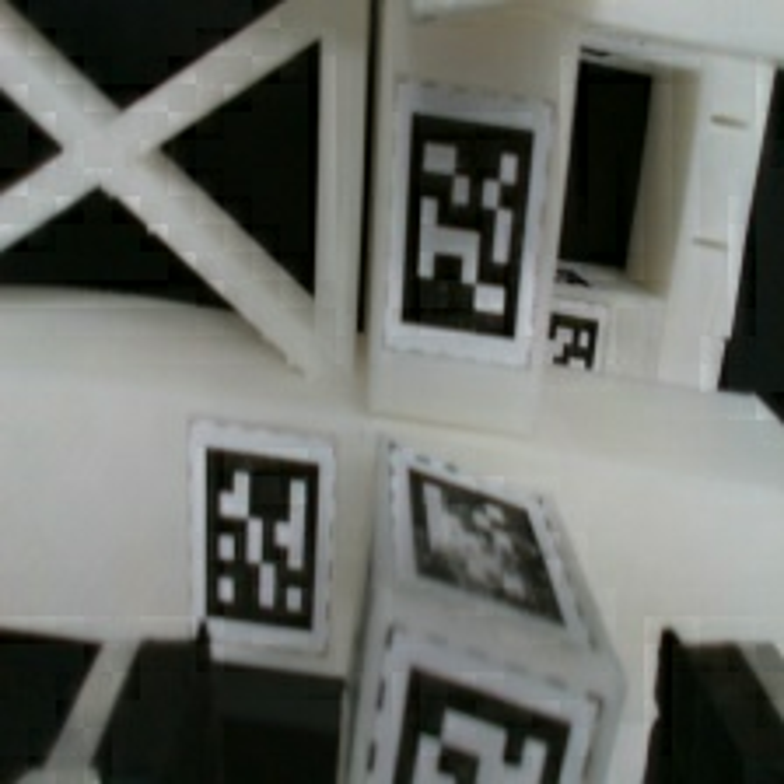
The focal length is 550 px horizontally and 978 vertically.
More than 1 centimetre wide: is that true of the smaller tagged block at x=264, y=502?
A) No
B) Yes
B
